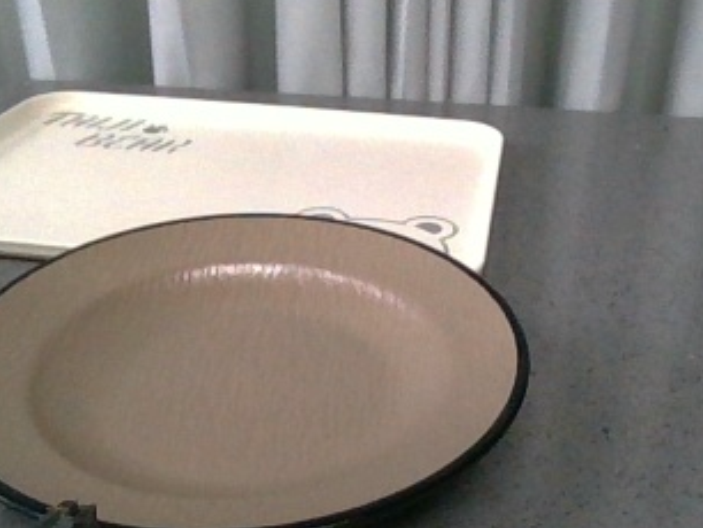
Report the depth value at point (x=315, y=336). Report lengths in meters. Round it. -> 0.40
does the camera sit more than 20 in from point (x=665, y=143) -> yes
